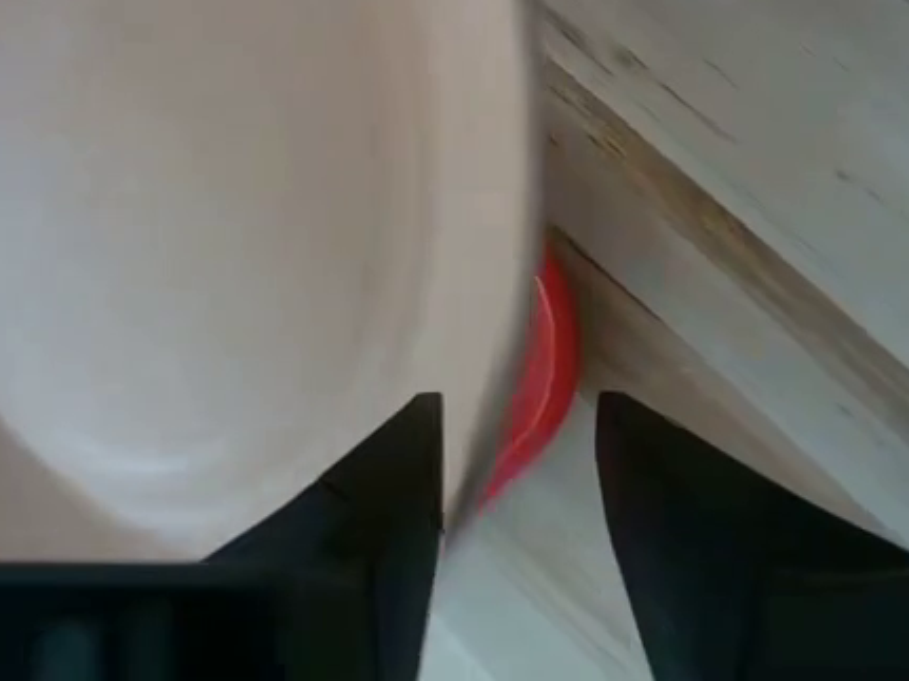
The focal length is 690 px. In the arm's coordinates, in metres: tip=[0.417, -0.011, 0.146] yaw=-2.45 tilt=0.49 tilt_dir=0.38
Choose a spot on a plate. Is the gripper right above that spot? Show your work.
Plate: pixel (163, 188)
Going straight down, the gripper lands at: (693, 282)
Offset right in the image ≈ -0.098 m
Offset up in the image ≈ 0.037 m
Image right, in the arm's axes = (cos(yaw), sin(yaw)) = (cos(-2.45), sin(-2.45)) = (-0.770, -0.638)
Image up, in the arm's axes = (-sin(yaw), cos(yaw)) = (0.638, -0.770)
Move = offset right * image right + offset up * image up = -0.098 * (-0.770, -0.638) + 0.037 * (0.638, -0.770) = (0.099, 0.034) m
New position = tip + move = (0.417, -0.011) + (0.099, 0.034) = (0.516, 0.023) m
Length of the move = sqrt(0.099^2 + 0.034^2) = 0.105 m
Lined up (within 0.02 m)? 0.105 >= 0.02, so no
